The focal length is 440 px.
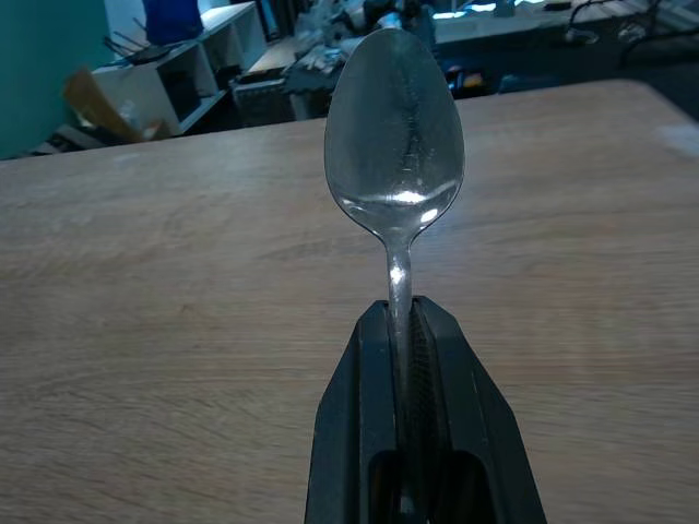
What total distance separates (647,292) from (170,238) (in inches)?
10.74

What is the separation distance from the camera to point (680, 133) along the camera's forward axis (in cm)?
29.0

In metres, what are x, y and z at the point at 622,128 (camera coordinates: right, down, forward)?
(0.187, -0.090, 0.307)

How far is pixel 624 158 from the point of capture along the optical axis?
10.86 inches

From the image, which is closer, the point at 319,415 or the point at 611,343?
the point at 319,415

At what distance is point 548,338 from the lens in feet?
0.59

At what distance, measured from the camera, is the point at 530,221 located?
242 millimetres

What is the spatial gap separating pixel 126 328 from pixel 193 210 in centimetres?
11.6

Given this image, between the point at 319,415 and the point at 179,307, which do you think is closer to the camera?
the point at 319,415

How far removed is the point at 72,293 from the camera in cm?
27.2

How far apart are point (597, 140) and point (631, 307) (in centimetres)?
16.1

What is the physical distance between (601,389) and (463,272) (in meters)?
0.08

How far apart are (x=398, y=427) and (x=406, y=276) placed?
0.156 feet

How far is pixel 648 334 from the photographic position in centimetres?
17.3

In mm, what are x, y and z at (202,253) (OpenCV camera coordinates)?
(-92, -3, 279)

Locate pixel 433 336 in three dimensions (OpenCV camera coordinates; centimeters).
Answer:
(1.6, 1.5, 8.6)

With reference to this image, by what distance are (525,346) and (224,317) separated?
0.14m

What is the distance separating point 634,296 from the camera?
19.0 cm

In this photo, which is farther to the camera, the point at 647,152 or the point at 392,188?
the point at 647,152

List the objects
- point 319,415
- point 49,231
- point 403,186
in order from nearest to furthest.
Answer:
1. point 319,415
2. point 403,186
3. point 49,231

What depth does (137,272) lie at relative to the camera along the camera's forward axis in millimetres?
277

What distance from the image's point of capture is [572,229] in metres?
0.23

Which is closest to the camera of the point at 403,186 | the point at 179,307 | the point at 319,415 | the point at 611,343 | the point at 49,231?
the point at 319,415
